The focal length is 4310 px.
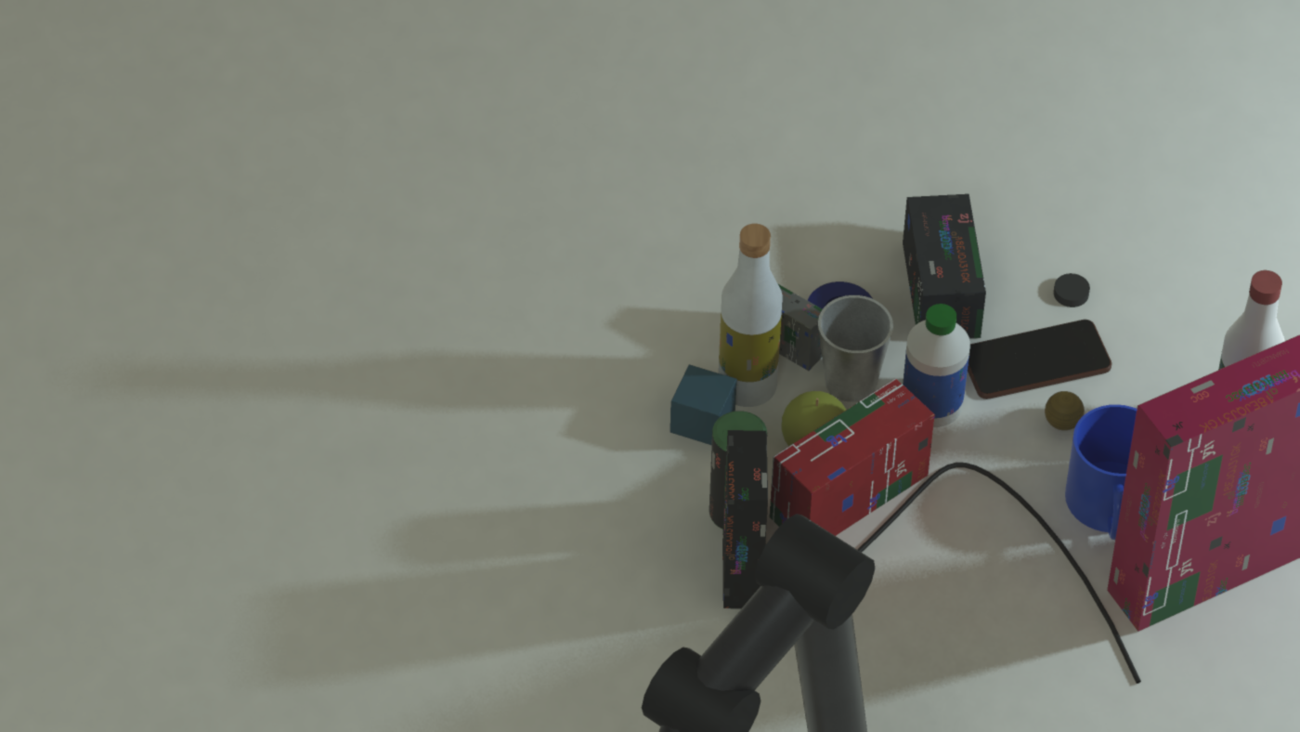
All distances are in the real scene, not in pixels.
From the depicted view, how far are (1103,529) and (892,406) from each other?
0.801ft

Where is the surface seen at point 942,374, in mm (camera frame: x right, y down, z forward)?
(289, 9, 4263)

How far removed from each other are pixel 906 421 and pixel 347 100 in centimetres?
77.1

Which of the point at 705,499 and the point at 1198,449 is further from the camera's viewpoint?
the point at 705,499

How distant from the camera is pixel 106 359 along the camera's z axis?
4368mm

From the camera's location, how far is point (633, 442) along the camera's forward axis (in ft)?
14.14

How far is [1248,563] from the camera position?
13.734ft

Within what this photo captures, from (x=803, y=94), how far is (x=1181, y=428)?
80.7 cm

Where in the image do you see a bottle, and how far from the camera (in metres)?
(938, 363), 4.253 metres

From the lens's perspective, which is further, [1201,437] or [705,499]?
[705,499]

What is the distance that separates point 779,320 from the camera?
167.89 inches

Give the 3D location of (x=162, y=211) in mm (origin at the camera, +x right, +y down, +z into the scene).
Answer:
(-508, -161, 4494)

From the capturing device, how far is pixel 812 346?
14.255 feet

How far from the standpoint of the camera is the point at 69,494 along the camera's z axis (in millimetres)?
4259

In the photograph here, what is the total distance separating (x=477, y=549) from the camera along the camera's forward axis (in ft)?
13.86

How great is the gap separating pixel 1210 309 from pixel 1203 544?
0.39 metres

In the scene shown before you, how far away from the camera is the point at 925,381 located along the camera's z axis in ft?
14.03
